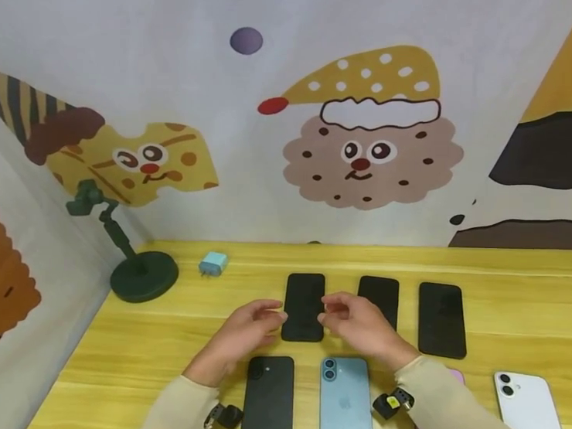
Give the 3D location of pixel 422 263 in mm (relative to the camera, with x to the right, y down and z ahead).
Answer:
(265, 105, 692)

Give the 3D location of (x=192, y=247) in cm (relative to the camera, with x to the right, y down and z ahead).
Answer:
(-20.4, 7.9, 79.3)

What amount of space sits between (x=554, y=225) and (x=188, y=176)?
2.226ft

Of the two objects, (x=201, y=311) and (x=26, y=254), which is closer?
(x=26, y=254)

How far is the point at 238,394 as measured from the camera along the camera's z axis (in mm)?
527

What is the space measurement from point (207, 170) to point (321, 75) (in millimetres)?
256

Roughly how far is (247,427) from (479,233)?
1.836 feet

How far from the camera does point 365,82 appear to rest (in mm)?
457

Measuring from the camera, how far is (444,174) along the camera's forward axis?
0.564 metres

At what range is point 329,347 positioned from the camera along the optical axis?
1.881 feet

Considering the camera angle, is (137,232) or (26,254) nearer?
(26,254)

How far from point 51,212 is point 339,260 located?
49.7cm

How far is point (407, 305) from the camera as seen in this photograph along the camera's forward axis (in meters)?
0.625

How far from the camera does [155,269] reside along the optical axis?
711mm

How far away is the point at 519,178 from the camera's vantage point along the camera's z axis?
0.575 meters

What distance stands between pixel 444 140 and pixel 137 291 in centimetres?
60.8

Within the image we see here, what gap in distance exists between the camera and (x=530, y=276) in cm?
64.7

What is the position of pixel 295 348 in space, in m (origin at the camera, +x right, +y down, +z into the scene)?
(0.016, 0.240, 0.576)

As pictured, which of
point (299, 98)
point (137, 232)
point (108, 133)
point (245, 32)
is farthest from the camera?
point (137, 232)

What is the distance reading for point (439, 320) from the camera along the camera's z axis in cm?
81.4

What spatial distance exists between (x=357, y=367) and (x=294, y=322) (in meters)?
0.371

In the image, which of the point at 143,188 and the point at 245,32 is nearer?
the point at 245,32

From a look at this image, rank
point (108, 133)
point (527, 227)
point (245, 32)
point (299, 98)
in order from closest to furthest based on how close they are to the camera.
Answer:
point (245, 32) → point (299, 98) → point (108, 133) → point (527, 227)
